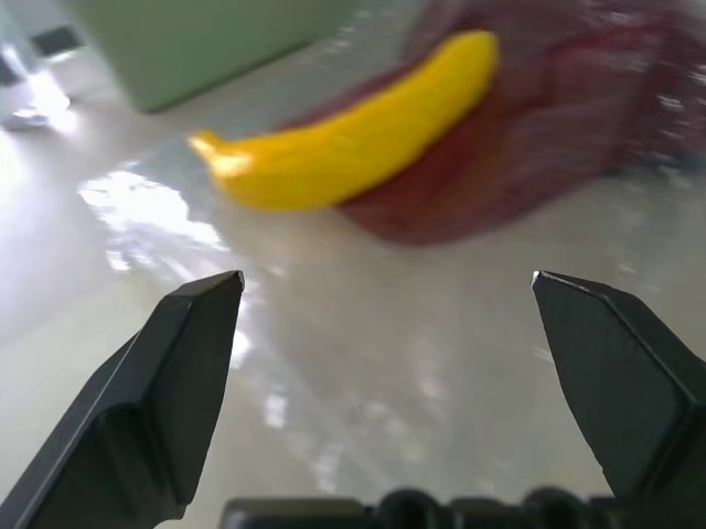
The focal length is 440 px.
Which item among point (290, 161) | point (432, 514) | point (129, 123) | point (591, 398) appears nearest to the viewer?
point (432, 514)

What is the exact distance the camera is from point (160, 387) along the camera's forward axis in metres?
0.062

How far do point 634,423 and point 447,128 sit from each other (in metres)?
0.142

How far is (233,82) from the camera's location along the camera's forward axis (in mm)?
295

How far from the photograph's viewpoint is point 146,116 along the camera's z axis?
285mm

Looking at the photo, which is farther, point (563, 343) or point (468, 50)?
point (468, 50)

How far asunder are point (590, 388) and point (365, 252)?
0.348 feet

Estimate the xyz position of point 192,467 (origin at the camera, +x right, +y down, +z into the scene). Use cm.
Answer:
(-2.6, 3.3, 7.1)

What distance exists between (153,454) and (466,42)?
7.39 inches

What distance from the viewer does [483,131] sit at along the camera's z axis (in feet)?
0.606

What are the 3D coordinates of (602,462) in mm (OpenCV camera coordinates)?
(44, 35, 75)

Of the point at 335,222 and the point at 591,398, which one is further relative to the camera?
the point at 335,222

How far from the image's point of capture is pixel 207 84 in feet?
0.960

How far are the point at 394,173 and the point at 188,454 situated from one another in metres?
0.135

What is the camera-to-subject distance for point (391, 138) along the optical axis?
16.9cm

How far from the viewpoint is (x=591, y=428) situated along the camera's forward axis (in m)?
0.079

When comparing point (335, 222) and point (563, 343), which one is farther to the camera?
point (335, 222)

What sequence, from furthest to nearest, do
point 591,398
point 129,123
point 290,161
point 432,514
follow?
1. point 129,123
2. point 290,161
3. point 591,398
4. point 432,514

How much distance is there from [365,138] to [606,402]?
123 mm

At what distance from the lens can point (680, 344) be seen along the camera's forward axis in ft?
0.215

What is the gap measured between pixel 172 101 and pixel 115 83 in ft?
0.119

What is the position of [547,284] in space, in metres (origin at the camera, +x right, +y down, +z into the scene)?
(0.044, 0.004, 0.097)

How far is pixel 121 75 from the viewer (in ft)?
0.893
